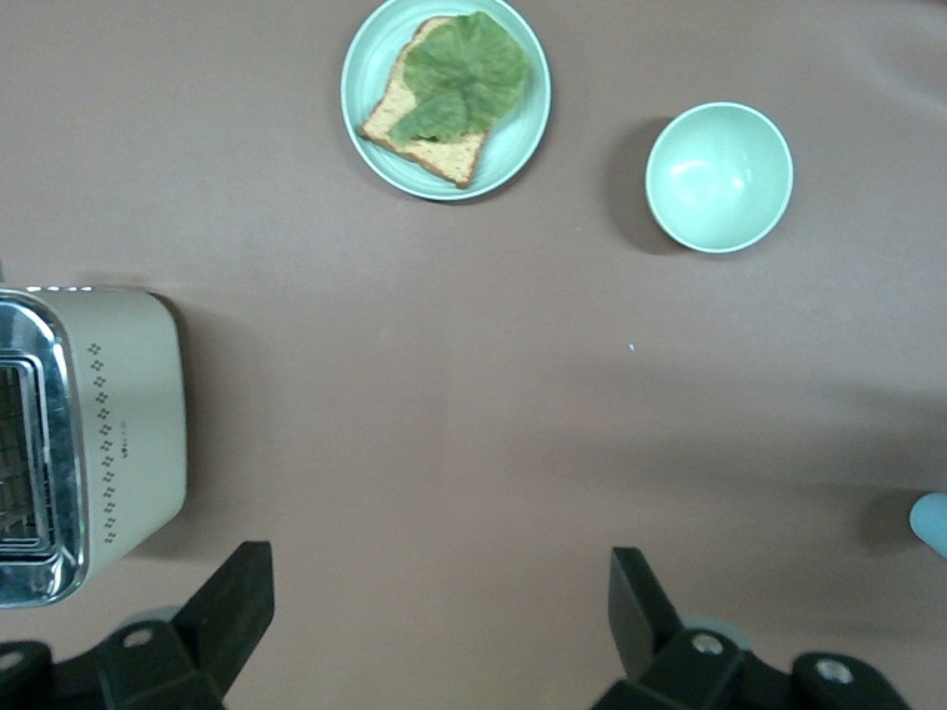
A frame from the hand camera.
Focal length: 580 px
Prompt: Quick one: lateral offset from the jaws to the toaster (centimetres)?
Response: From here, 29.6 cm to the left.

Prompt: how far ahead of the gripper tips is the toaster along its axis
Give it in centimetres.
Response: Around 28.6 cm forward.

